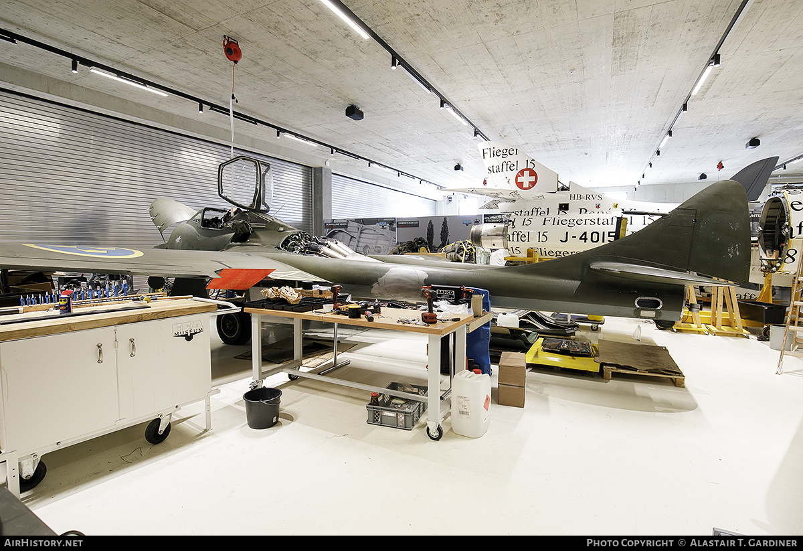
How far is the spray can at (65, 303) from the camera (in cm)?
245.1
